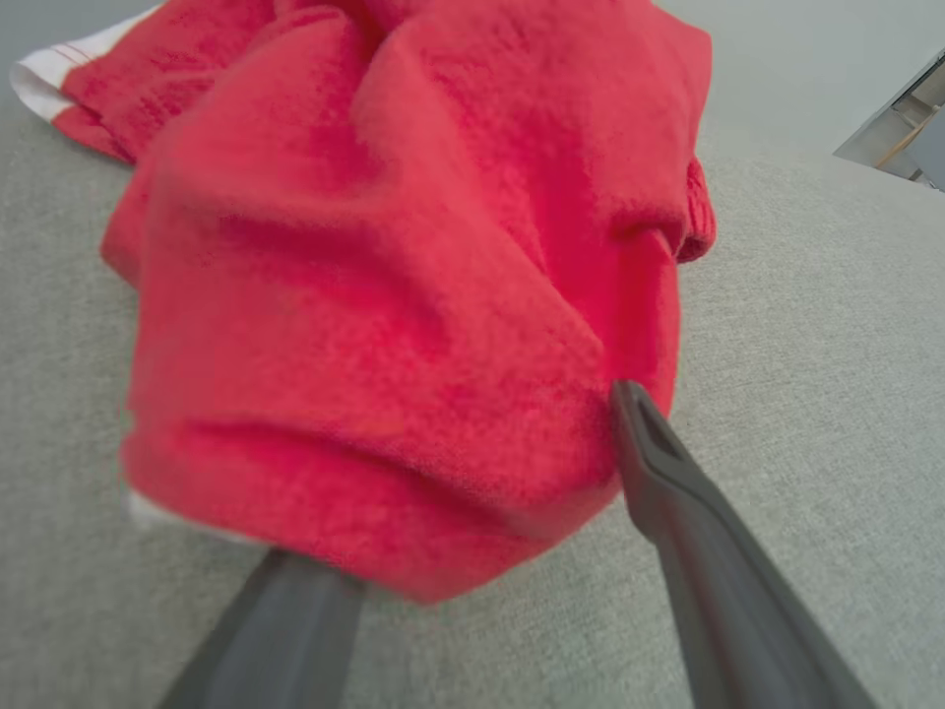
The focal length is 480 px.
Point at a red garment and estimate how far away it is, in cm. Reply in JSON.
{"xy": [412, 218], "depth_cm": 7.9}
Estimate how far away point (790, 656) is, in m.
0.06
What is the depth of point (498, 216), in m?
0.10
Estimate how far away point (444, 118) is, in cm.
9.6
